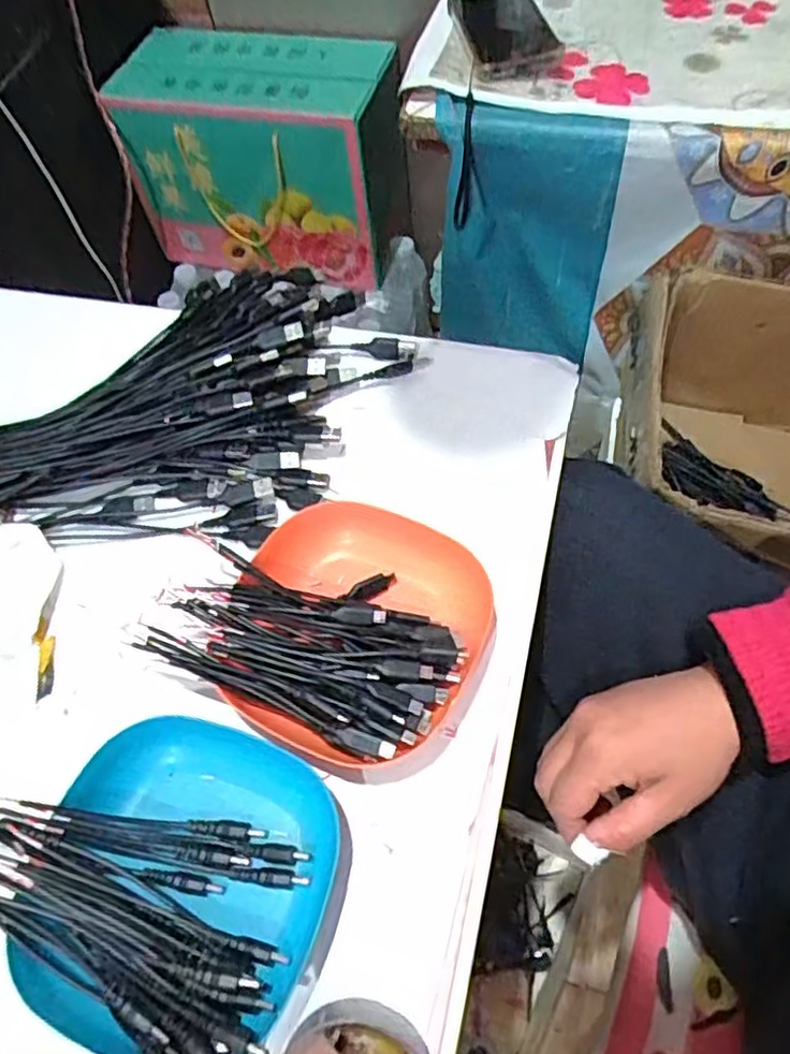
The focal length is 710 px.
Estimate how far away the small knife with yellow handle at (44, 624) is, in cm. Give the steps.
Edges: (61, 564), (49, 695)
Actual size ≈ 8.0 cm
Apparent size = √((61 − 49)² + (695 − 564)²) = 132 px
Distance = focal length × actual size ÷ apparent size = 710 × 8.0 ÷ 132 = 43.0 cm
